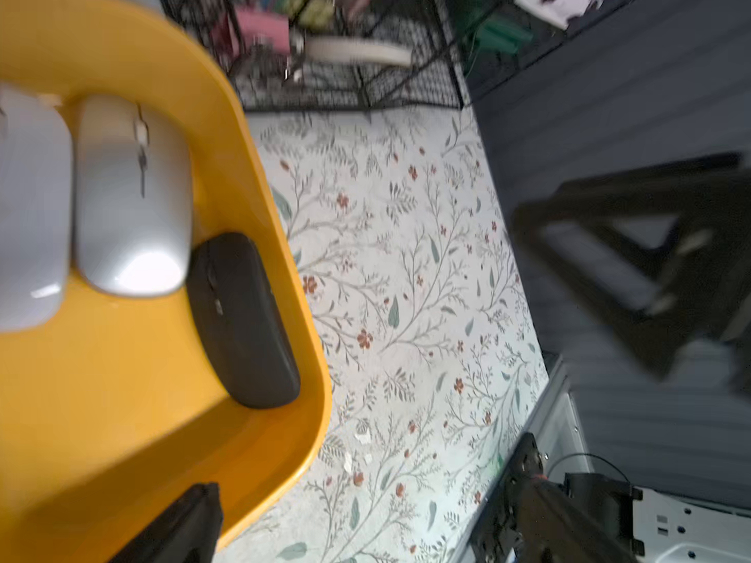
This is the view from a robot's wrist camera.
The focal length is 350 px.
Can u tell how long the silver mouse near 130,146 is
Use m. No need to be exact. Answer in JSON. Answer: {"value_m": 0.10}
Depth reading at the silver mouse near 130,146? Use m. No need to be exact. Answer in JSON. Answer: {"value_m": 0.19}
